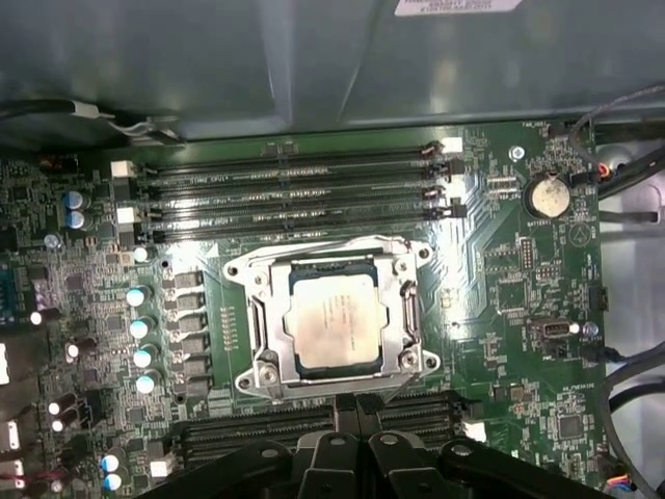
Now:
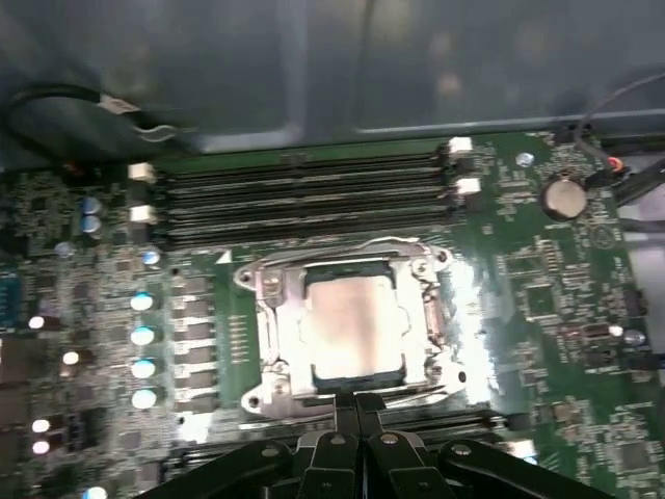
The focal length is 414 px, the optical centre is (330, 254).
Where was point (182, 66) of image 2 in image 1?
[159, 82]
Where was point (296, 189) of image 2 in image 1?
[283, 183]
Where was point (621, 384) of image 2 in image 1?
[572, 369]
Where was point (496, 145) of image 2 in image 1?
[489, 136]
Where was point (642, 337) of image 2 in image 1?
[597, 329]
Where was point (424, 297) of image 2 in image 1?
[403, 294]
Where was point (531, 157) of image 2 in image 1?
[523, 151]
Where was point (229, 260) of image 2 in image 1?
[217, 254]
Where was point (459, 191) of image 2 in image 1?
[446, 190]
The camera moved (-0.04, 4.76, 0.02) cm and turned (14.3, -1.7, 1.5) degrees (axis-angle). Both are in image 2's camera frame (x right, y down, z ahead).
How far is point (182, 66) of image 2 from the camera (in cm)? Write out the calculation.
Match in image 1: (159, 82)
Lens distortion: small
Corrected for the turn = (159, 82) rotated by (-14.3, 1.7, -1.5) degrees = (181, 199)
Parallax in y = 199 - 66 = 133 px
Pixels from centre = 199 - 254 = -55 px
Depth = (focal length * move down - pixels from centre * move ahead) / parallax = (414 * 4.76 - (-55) * 0.02) / 133 = (1970.64 - (-1.1)) / 133 = 1971.74 / 133 = 14.8 cm
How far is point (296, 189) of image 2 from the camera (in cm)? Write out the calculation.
Match in image 1: (283, 183)
Lens distortion: small
Corrected for the turn = (283, 183) rotated by (-14.3, 1.7, -1.5) degrees = (295, 288)
Parallax in y = 288 - 189 = 99 px
Pixels from centre = 288 - 254 = 34 px
Depth = (focal length * move down - pixels from centre * move ahead) / parallax = (414 * 4.76 - 34 * 0.02) / 99 = (1970.64 - 0.68) / 99 = 1969.96 / 99 = 19.9 cm
